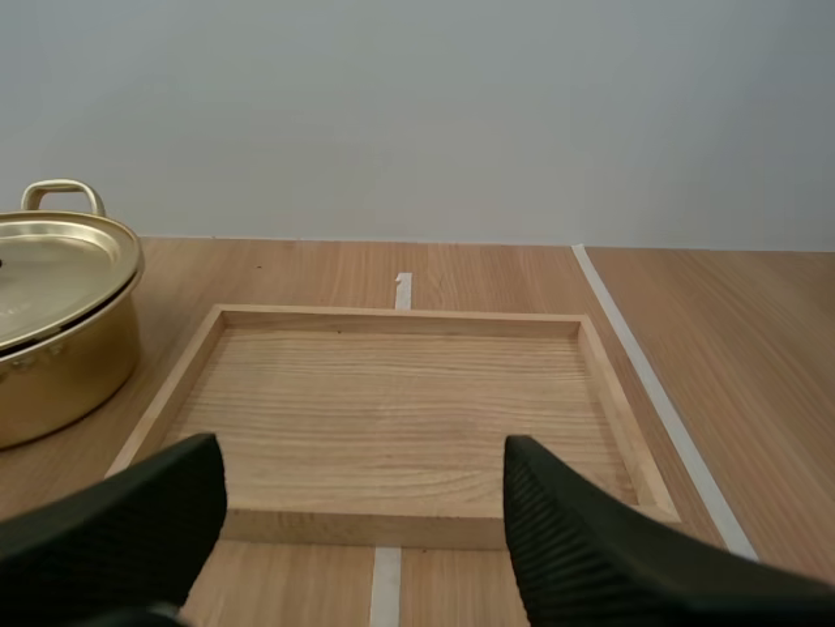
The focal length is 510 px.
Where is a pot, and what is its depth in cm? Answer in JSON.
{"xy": [71, 267], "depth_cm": 29.6}
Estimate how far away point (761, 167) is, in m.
0.44
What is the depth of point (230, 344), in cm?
33.7
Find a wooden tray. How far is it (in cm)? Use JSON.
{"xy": [360, 423], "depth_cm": 28.1}
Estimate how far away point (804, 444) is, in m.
0.28
